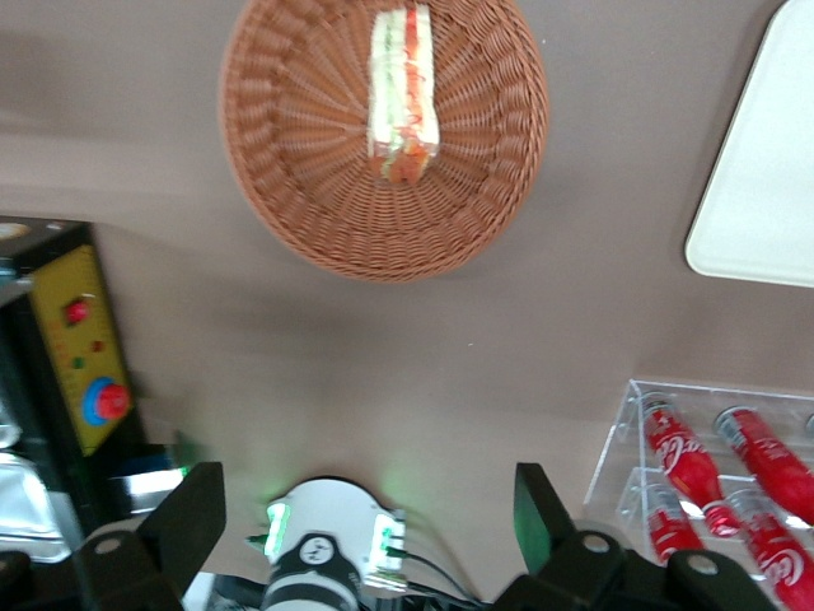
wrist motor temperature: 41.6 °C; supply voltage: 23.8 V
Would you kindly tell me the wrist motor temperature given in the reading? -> The wrist motor temperature is 41.6 °C.
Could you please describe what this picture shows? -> A robot's black gripper is at the bottom edge of a view of a greyish surface with a wrapped sandwich in a round basket, red bottles in a clear container, a white tray-like object, a black and yellow control box and part of a white robot.
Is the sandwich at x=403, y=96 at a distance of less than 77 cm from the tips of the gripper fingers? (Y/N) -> Y.
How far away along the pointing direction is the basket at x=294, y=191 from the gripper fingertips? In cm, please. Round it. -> 37
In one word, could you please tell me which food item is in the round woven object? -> Sandwich
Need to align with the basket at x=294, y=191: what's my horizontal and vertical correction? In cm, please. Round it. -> left: 10, then up: 12
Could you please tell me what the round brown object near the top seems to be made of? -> Woven wicker
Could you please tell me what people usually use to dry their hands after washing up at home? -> A towel
